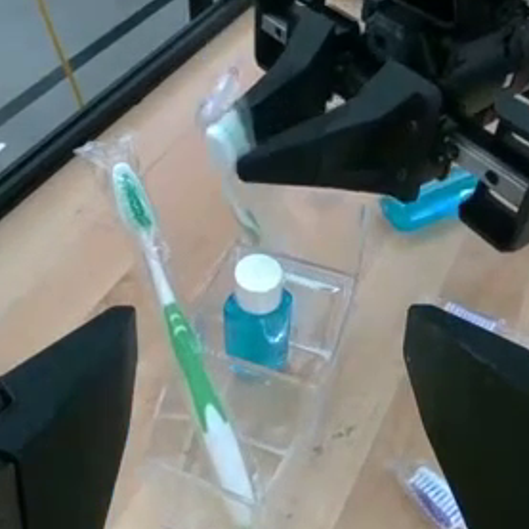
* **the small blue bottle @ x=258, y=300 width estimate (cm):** 4
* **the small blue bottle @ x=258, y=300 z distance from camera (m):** 0.31
